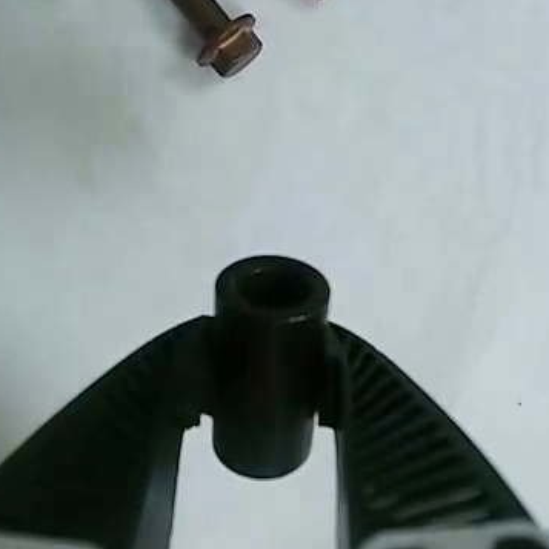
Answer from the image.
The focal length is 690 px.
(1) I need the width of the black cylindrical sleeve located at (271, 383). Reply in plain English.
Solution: Probably around 0.8 inches.
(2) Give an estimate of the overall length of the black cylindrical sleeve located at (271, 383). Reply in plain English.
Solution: That's around 1.7 inches.
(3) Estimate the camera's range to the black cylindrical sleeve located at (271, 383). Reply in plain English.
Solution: About 4.9 inches.
